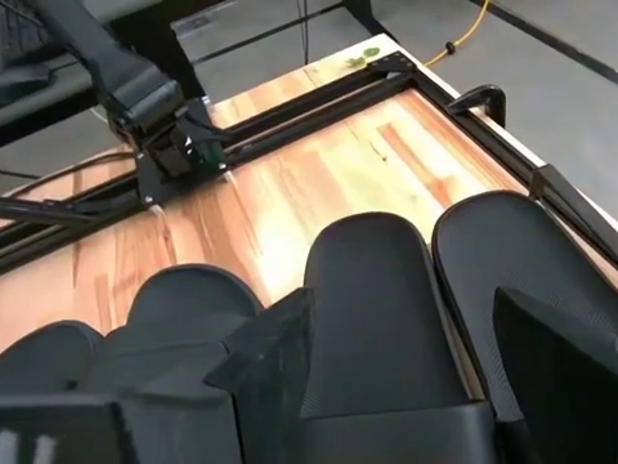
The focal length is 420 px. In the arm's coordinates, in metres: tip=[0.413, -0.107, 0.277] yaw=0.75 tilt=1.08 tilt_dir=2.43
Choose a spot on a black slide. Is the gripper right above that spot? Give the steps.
Black slide: at (375, 281)
Going straight down, the gripper lands at: (430, 403)
Offset right in the picture ≈ -0.025 m
Offset up in the picture ≈ 0.076 m
Picture right, in the arm's axes = (cos(yaw), sin(yaw)) = (cos(0.75), sin(0.75)) = (0.732, 0.682)
Picture up, in the arm's axes = (-sin(yaw), cos(yaw)) = (-0.682, 0.732)
Move = offset right * picture right + offset up * picture up = -0.025 * (0.732, 0.682) + 0.076 * (-0.682, 0.732) = (-0.070, 0.039) m
Goal = tip + move = (0.413, -0.107) + (-0.070, 0.039) = (0.343, -0.068) m
Distance to move = sqrt((-0.070)^2 + 0.039^2) = 0.080 m
Lined up (within 0.02 m)? 0.080 >= 0.02, so no
